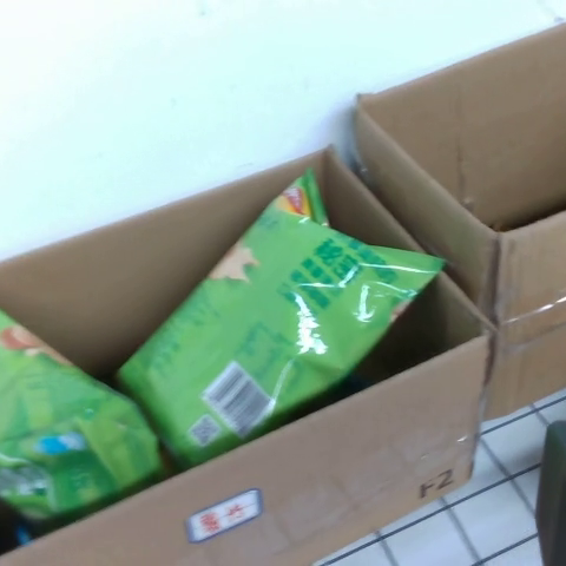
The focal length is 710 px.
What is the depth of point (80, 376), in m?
0.407
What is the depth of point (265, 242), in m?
0.433
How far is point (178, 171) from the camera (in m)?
0.486
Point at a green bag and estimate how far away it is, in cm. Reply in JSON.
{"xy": [298, 301], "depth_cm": 41.3}
